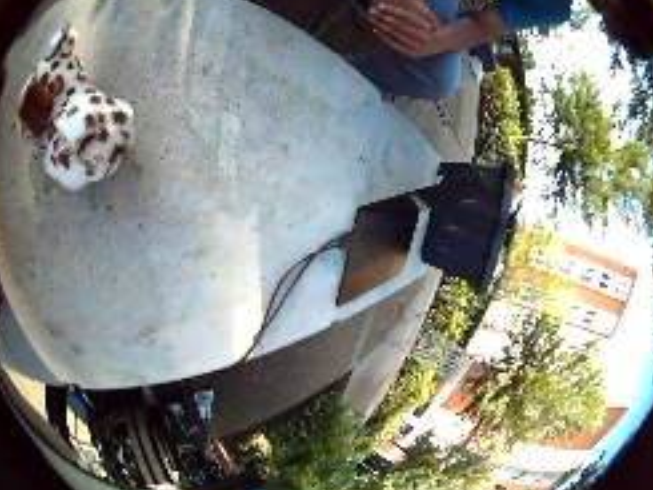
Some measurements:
Now determine: the spot at pixel (262, 105) or the spot at pixel (483, 209), which is farther from the camera? Answer in a sentence.
Of the spot at pixel (262, 105) and the spot at pixel (483, 209), the more remote from the camera is the spot at pixel (483, 209).

If I'm looking through this camera, how far away is the spot at pixel (435, 89), in cm? Answer in a sentence.
The distance from the camera to the spot at pixel (435, 89) is 42.7 centimeters.

Depth of the spot at pixel (419, 334) minus depth of the spot at pixel (241, 193), in cm? Answer in a sentence.
The distance from the camera to the spot at pixel (419, 334) exceeds that to the spot at pixel (241, 193) by 402.3 centimeters.

Work out how far the spot at pixel (355, 382) is from the camera's viewpoint. (Unit: cm) Answer in a sentence.
Along the camera's viewing axis, the spot at pixel (355, 382) is 251.3 centimeters out.

